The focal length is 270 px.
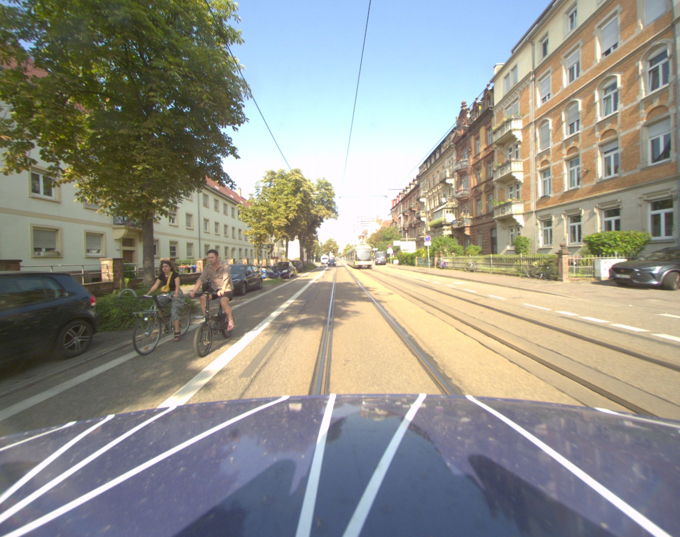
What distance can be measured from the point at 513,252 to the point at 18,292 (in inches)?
1204

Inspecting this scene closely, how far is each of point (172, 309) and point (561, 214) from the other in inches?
1001

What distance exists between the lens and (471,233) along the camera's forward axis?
33.4 m

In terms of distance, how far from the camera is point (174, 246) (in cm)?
2418

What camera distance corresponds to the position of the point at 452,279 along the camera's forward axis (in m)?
19.4

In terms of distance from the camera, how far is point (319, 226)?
43.5 metres

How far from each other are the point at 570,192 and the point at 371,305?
19.7 meters

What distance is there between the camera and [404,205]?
6707 centimetres

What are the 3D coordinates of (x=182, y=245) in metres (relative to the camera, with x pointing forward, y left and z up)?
(25.49, 15.47, 2.24)

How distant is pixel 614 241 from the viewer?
13.3m

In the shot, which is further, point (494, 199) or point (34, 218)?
point (494, 199)

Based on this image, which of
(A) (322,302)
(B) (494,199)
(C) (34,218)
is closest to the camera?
(A) (322,302)

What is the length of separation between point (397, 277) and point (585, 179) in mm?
14047

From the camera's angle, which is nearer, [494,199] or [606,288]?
[606,288]

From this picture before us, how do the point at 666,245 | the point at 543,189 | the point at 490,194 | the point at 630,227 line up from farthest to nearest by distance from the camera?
the point at 490,194
the point at 543,189
the point at 630,227
the point at 666,245

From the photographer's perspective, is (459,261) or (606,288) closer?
(606,288)

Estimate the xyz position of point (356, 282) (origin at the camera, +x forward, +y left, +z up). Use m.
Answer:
(17.85, -1.05, -0.91)

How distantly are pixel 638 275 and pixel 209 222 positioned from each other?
34.3 meters

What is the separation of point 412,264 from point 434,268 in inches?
388

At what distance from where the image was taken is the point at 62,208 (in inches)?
559

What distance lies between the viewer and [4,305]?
3803 millimetres

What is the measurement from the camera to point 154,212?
717 centimetres

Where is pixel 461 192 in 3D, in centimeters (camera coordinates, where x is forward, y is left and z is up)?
(3593, -1625, 1019)
